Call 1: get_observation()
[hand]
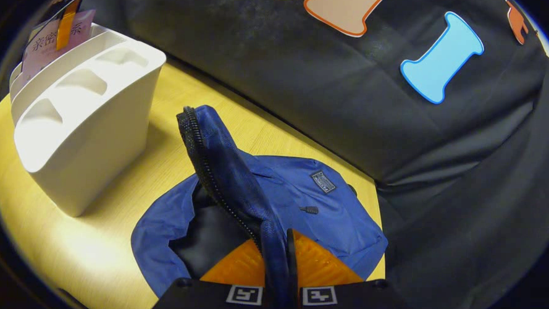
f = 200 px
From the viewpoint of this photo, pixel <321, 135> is 57.0 centimetres away.
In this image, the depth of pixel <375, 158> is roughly 56.7 centimetres.
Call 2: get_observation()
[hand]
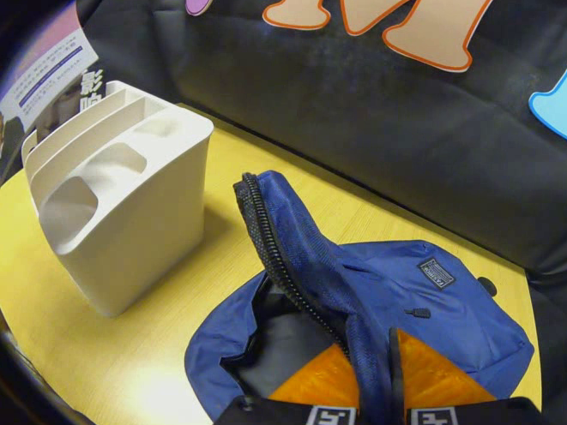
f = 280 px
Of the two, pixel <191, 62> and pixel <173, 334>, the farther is pixel <191, 62>.
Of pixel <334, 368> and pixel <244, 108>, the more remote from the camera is pixel <244, 108>.
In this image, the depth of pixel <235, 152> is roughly 64.2 centimetres.
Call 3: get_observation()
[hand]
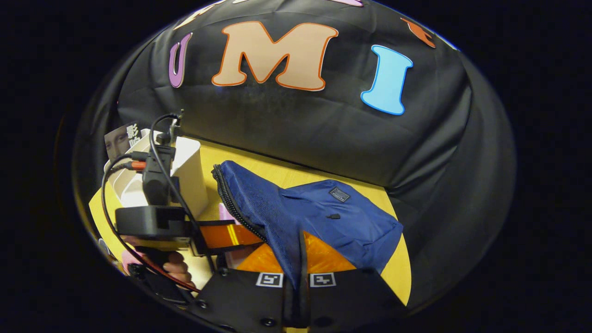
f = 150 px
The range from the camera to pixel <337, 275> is 6.7 centimetres.
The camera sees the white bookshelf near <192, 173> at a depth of 27.0 centimetres.
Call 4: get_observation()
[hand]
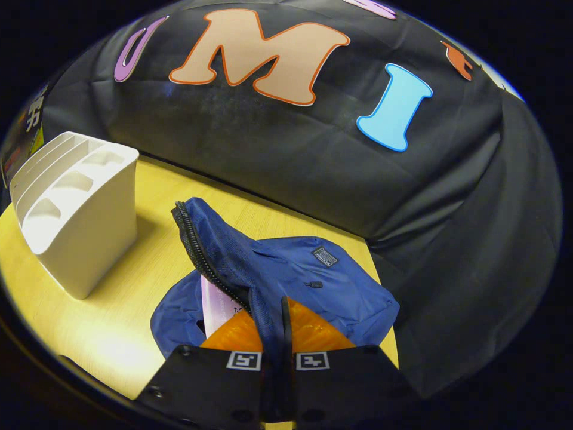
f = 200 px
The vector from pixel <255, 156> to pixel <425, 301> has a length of 87.4 centimetres.
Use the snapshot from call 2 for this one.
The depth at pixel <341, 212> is 54.0 centimetres.
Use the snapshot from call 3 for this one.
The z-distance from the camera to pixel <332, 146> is 51.8 centimetres.
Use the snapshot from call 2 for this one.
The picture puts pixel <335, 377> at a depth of 9.0 centimetres.
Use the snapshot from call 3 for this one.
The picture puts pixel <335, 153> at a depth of 53.4 centimetres.
